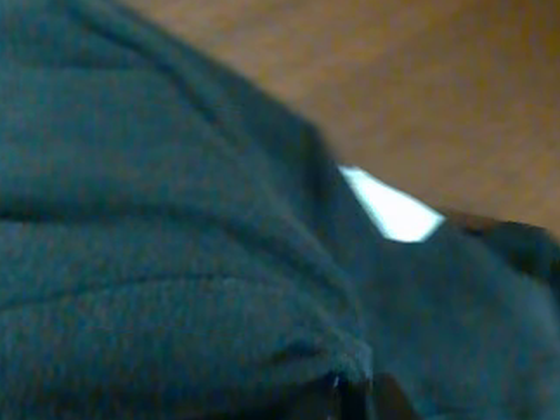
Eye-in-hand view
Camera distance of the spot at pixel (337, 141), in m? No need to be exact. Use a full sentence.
In camera coordinates, the spot at pixel (337, 141) has a depth of 0.25 m.
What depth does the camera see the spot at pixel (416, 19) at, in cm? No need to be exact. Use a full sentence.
Along the camera's viewing axis, the spot at pixel (416, 19) is 28 cm out.
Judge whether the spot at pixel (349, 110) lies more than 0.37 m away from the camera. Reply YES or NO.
NO
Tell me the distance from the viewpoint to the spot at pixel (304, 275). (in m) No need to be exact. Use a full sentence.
The spot at pixel (304, 275) lies at roughly 0.18 m from the camera.
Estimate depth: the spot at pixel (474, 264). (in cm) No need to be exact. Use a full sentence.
Relative to the camera, the spot at pixel (474, 264) sits at a depth of 18 cm.
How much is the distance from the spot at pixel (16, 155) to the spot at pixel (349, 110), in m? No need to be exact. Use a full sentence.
The distance of the spot at pixel (16, 155) from the spot at pixel (349, 110) is about 0.14 m.
